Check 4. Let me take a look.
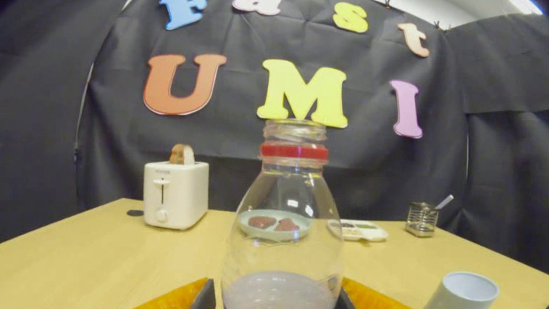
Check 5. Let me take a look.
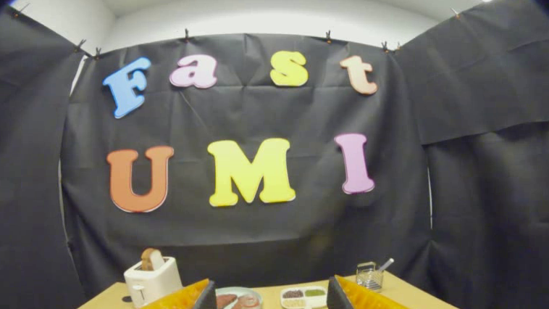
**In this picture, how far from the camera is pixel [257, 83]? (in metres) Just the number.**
1.098

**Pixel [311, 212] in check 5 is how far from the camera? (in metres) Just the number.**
0.935

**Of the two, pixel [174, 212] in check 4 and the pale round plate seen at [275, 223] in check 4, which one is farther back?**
pixel [174, 212] in check 4

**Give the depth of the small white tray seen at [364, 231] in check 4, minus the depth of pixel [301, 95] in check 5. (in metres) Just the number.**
-0.550

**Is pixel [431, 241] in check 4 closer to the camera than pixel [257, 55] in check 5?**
Yes

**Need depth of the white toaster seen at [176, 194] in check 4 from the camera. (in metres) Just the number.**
0.477

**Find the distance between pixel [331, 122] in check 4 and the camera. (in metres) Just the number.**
0.883

